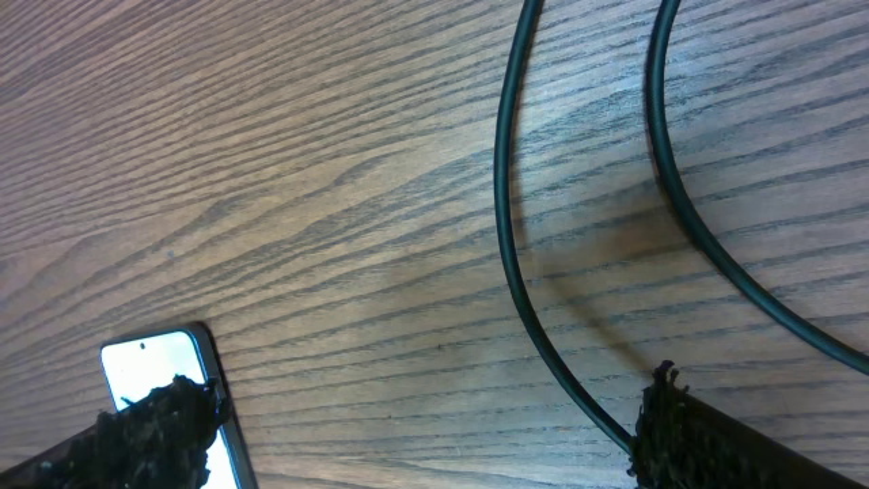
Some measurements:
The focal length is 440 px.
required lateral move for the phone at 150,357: Left
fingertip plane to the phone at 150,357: 9.8 cm
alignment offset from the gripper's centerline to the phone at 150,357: 13.7 cm to the left, 6.8 cm down
